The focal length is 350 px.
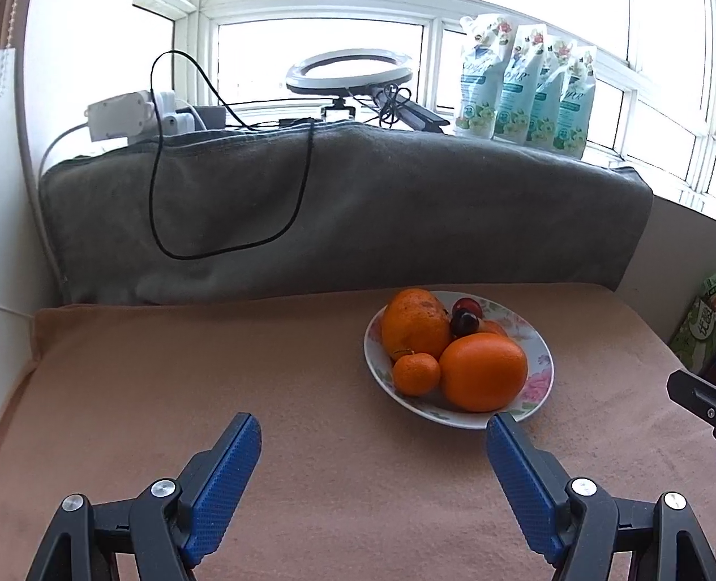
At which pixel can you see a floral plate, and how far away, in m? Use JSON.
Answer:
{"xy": [541, 369], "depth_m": 0.284}

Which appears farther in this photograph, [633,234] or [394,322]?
[633,234]

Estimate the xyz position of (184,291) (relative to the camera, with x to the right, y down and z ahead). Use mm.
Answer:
(-197, -2, 360)

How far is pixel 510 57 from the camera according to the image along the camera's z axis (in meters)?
0.41

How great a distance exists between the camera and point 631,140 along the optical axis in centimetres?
106.5

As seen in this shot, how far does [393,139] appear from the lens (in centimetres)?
32.4

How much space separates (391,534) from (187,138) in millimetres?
365

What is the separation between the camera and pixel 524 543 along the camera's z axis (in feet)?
0.55

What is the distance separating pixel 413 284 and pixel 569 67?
1.637 feet

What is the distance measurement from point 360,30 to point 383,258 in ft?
3.07

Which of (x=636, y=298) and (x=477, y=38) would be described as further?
(x=636, y=298)

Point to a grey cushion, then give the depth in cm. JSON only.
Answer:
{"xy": [346, 208], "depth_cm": 33.4}

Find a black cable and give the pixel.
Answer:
(307, 168)

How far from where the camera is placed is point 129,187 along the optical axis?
0.30 metres

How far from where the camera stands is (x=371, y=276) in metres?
0.38

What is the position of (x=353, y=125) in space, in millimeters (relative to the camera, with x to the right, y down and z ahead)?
(-6, -166, 323)

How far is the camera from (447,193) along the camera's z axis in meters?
0.34

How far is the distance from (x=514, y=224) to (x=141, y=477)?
1.497ft

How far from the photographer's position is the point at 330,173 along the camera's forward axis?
32.7 centimetres

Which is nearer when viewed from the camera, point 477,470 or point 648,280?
point 477,470
